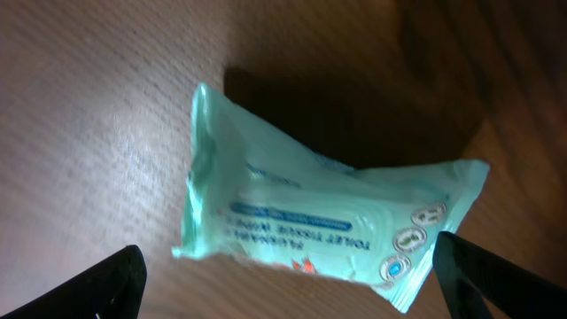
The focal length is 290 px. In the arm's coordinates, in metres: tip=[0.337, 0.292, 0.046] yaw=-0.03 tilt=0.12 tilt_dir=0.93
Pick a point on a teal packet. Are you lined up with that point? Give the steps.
Teal packet: at (298, 213)
Going straight down, the gripper lands at: (278, 241)
Gap right in the picture ≈ 0.008 m
Gap up in the picture ≈ 0.011 m
Picture right, in the arm's axes = (cos(yaw), sin(yaw)) = (cos(-0.03), sin(-0.03)) = (1.000, -0.030)
Picture up, in the arm's axes = (-sin(yaw), cos(yaw)) = (0.030, 1.000)
Move = gap right × picture right + gap up × picture up = 0.008 × (1.000, -0.030) + 0.011 × (0.030, 1.000) = (0.008, 0.011) m
New position = tip + move = (0.337, 0.292) + (0.008, 0.011) = (0.345, 0.303) m
Length of the move = √(0.008² + 0.011²) = 0.014 m
Lined up (within 0.02 m)? 0.014 < 0.02, so yes
